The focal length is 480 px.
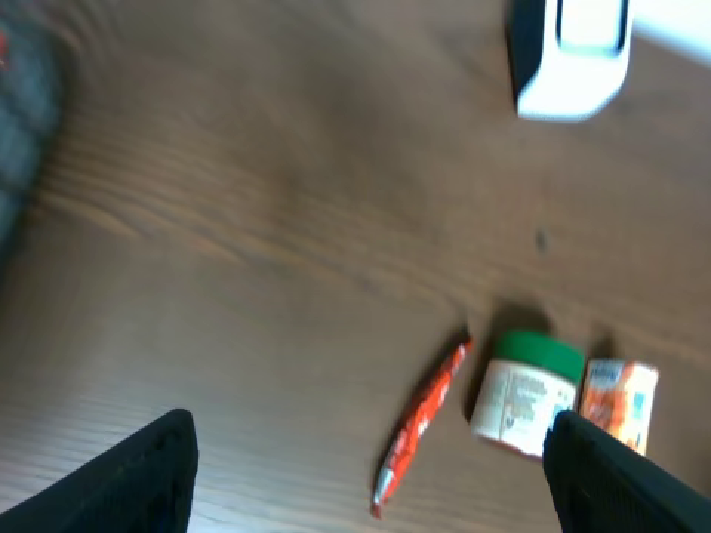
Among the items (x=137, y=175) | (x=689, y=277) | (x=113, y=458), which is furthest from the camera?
(x=689, y=277)

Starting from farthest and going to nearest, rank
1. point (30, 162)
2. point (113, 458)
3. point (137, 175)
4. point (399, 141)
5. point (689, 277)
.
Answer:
point (689, 277)
point (399, 141)
point (137, 175)
point (30, 162)
point (113, 458)

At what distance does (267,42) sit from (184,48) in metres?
0.065

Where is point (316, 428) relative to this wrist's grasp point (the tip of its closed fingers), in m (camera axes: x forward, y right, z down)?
(0.258, -0.030, 0.085)

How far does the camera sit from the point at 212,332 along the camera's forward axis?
13.64 inches

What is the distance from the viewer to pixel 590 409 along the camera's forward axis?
15.59 inches

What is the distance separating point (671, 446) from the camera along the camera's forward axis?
0.426 meters

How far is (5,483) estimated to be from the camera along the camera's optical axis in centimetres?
30.1

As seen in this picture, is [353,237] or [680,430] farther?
[680,430]

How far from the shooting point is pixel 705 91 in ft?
1.679

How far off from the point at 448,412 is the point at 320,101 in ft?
0.892

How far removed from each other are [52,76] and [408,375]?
0.334 m

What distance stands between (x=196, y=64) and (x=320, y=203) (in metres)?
0.144

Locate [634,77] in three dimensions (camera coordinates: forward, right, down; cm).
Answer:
(48.9, 29.0, -19.6)

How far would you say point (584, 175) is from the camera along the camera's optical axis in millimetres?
451

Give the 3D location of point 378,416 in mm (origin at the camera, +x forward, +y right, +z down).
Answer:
(366, 18, 115)

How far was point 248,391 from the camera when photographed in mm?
346

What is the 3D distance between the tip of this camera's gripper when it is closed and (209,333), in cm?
27.2

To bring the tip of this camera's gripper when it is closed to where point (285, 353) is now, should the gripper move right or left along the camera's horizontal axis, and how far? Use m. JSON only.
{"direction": "left", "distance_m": 0.053}

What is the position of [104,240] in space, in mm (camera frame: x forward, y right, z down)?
(338, -175, -18)

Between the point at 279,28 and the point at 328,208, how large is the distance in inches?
6.14

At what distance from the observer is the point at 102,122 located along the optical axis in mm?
351

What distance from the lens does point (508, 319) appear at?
407mm

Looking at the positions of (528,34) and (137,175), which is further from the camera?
(528,34)

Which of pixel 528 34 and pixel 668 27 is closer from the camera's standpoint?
pixel 528 34

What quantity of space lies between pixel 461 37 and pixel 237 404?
373mm

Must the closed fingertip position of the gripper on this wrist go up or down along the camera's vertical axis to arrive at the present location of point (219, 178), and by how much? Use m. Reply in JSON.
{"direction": "up", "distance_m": 0.100}
